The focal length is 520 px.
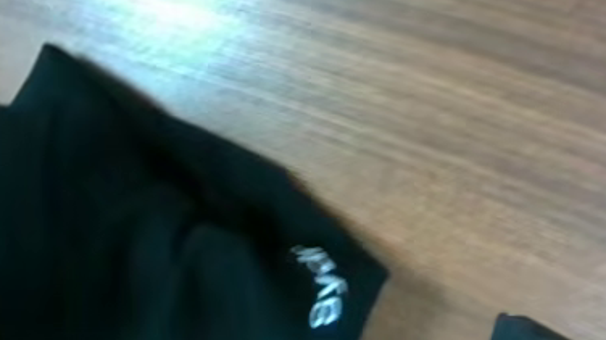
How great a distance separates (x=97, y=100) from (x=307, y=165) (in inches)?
4.11

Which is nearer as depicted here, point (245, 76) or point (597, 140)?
point (597, 140)

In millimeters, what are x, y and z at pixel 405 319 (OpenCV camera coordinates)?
(43, 63, 229)

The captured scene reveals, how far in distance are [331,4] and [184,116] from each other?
0.087 m

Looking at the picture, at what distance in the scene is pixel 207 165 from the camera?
240 millimetres

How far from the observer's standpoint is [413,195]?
8.88 inches

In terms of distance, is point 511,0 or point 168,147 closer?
point 511,0

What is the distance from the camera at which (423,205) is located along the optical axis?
0.738 feet

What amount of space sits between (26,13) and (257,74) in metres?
0.140

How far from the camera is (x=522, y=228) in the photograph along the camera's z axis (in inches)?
8.52

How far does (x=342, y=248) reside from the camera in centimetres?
22.5

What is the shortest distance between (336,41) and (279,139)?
0.050 meters

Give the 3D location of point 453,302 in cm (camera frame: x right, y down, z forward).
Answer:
(6.1, 5.4, 22.4)

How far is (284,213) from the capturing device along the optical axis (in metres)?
0.230

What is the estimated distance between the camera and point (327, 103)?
0.763ft

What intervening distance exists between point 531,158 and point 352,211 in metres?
0.074

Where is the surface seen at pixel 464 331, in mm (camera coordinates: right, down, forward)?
(65, 66, 223)

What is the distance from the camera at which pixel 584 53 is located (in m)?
0.208

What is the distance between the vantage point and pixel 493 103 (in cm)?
21.6

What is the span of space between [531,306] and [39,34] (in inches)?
10.64

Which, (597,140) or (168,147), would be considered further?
(168,147)
